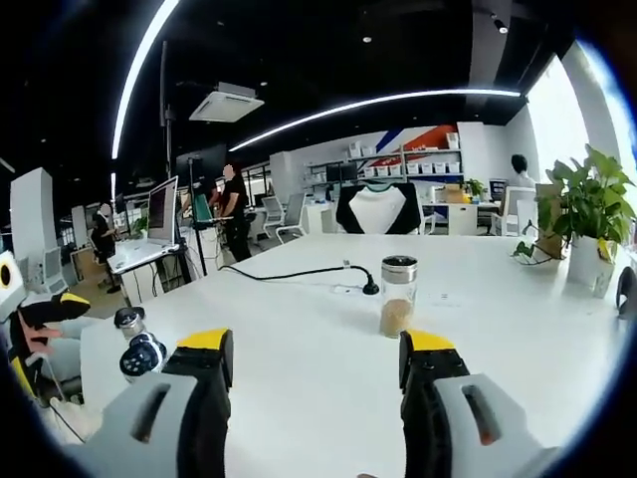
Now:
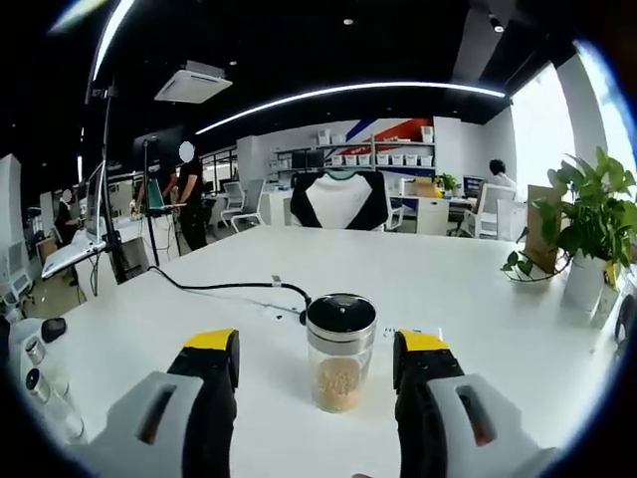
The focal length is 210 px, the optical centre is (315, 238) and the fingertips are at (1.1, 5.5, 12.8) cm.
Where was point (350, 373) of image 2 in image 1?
[405, 306]
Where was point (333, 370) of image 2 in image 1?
[393, 307]
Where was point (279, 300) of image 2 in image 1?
[345, 280]
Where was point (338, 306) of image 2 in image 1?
[398, 259]
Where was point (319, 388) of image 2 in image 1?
[385, 322]
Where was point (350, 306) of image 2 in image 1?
[406, 259]
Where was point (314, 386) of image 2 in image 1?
[381, 321]
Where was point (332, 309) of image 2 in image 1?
[397, 260]
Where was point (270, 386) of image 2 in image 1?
[344, 330]
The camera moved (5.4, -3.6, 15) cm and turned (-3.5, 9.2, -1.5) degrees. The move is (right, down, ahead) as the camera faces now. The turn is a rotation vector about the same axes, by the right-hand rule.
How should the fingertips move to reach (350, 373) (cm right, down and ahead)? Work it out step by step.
In image 1: (405, 306)
Lens distortion: too large to triangulate
Depth by eye ~ 13.9 cm
Right of the camera ~ 2.8 cm
Down from the camera ~ 10.7 cm
From the fingertips = (right, down, depth) - fingertips = (2.8, 10.7, 13.9) - (1.1, 5.5, 12.8) = (1.7, 5.2, 1.1) cm
Between the fingers? no
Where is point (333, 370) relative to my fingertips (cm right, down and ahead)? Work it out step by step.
In image 1: (393, 307)
Lens distortion: too large to triangulate
Depth by eye ~ 13.7 cm
Right of the camera ~ 1.4 cm
Down from the camera ~ 10.2 cm
From the fingertips = (right, down, depth) - fingertips = (1.4, 10.2, 13.7) - (1.1, 5.5, 12.8) = (0.3, 4.7, 0.9) cm
Between the fingers? no
